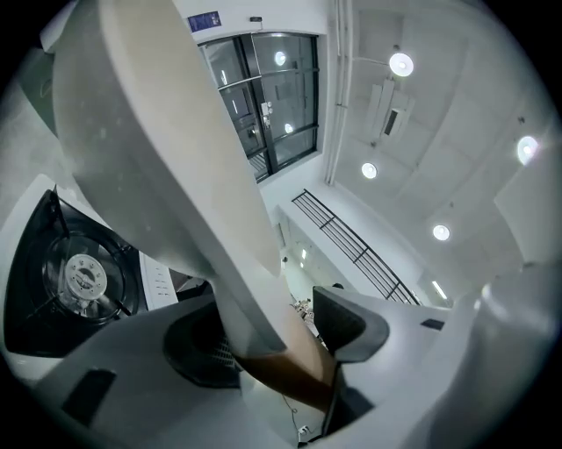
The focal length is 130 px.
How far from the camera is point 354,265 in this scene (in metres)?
3.604

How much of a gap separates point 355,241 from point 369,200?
1981 millimetres

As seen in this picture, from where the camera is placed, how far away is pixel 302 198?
504.4cm

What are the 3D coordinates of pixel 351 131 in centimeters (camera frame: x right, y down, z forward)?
(259.9, -334.5, 376.5)

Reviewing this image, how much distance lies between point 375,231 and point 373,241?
0.411m

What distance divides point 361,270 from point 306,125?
15.618 feet

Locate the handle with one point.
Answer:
[281, 369]

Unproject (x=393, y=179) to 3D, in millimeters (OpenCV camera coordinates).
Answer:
(4005, -1595, 3609)

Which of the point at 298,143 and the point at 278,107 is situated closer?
the point at 278,107

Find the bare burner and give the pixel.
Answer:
(84, 275)

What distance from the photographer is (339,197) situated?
4.901 metres

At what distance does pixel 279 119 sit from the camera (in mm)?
2899

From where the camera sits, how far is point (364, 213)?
447.4 cm

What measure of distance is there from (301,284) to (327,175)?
5.851 meters

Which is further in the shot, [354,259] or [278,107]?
[354,259]

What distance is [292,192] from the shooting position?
4842 mm

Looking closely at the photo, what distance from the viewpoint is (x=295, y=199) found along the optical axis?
506.3cm

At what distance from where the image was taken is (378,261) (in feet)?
11.733
